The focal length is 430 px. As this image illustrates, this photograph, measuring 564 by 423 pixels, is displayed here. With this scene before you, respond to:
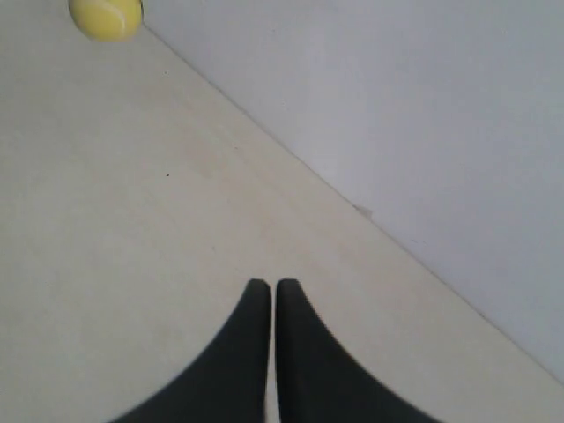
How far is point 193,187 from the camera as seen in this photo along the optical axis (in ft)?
1.372

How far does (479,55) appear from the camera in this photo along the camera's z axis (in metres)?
0.301

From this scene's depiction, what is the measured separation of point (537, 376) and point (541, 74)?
0.748 ft

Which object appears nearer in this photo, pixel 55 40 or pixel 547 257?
pixel 547 257

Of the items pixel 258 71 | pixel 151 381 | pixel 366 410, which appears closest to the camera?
pixel 366 410

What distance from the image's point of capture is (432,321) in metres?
0.358

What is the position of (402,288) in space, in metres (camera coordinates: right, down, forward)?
(0.105, 0.082, 0.378)

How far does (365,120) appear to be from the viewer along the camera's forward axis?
39.6 centimetres

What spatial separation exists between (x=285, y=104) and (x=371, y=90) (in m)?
0.118

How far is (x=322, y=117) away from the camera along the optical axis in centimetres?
43.6

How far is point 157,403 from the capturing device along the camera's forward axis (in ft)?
0.206

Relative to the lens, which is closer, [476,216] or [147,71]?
[476,216]

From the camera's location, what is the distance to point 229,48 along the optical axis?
514 mm

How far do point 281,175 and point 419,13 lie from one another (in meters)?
0.205

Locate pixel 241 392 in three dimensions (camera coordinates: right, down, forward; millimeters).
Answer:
(-6, 30, 66)

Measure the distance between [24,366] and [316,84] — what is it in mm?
329

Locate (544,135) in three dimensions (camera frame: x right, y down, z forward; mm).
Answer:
(172, -38, 287)

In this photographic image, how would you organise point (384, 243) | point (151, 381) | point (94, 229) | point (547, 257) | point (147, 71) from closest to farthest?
point (151, 381) < point (547, 257) < point (94, 229) < point (384, 243) < point (147, 71)

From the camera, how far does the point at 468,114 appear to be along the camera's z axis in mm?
321

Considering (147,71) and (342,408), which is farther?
(147,71)

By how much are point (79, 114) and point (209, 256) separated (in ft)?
0.763

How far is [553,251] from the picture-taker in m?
0.306

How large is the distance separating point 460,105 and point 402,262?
152mm
